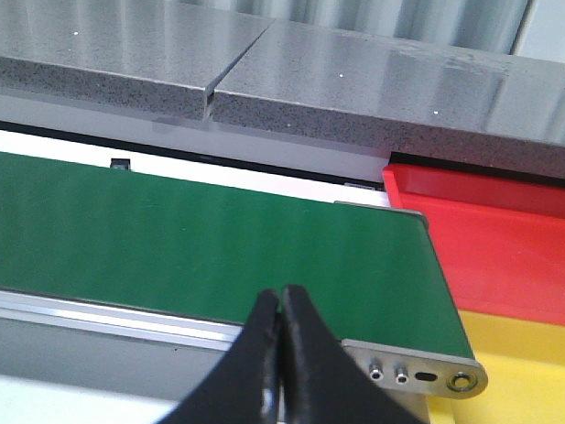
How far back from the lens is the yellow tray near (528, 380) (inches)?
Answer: Looks like 12.9 in.
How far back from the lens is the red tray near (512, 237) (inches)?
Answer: Looks like 19.6 in.
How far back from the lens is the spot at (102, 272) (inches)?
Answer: Looks like 10.6 in.
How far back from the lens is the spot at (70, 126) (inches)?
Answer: Looks like 21.7 in.
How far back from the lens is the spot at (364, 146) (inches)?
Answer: Looks like 20.4 in.
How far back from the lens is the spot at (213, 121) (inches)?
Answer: Looks like 20.6 in.
